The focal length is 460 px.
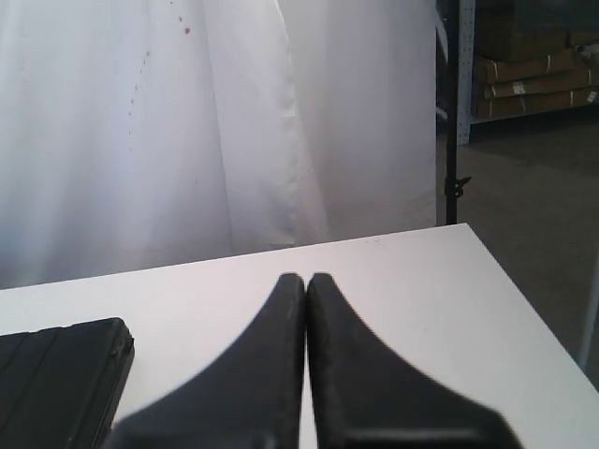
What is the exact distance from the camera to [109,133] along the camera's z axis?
2.683 ft

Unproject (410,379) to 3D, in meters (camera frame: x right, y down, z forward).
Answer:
(0.017, 0.026, 0.069)

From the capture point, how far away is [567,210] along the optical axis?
7.044 feet

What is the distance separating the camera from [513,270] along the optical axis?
1.815 meters

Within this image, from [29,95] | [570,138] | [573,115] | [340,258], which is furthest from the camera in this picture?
[573,115]

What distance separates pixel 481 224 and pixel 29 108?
1894 millimetres

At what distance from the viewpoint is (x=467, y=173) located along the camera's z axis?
262.2cm

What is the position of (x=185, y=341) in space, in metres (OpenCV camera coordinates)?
(-0.139, 0.169, 0.572)

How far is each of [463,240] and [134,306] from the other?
488mm

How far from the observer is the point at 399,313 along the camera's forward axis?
1.868 ft

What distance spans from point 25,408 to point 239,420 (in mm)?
483

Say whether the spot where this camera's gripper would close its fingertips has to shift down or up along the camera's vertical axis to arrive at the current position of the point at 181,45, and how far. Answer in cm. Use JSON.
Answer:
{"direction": "up", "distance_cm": 29.5}

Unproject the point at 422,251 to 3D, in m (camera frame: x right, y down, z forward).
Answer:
(0.183, 0.068, 0.681)

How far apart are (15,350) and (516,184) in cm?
242.7

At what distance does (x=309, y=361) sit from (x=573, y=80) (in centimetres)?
328.4

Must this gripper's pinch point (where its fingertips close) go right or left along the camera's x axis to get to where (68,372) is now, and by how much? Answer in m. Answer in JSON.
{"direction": "left", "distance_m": 0.234}

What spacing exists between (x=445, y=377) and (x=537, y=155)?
8.554ft

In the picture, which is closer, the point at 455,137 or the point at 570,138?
the point at 455,137

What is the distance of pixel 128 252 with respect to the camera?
0.902m

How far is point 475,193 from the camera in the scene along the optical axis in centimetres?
241.0

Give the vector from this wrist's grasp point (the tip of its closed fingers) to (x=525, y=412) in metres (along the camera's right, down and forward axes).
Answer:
(0.208, 0.157, 0.309)

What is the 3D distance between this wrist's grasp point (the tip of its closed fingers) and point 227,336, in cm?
47.7

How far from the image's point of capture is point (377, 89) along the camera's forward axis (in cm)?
86.1

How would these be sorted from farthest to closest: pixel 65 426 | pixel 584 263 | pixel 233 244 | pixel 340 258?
pixel 584 263, pixel 233 244, pixel 340 258, pixel 65 426

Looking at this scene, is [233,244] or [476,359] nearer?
[476,359]

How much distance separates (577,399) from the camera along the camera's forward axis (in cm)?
43.3

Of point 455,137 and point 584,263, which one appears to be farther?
point 584,263
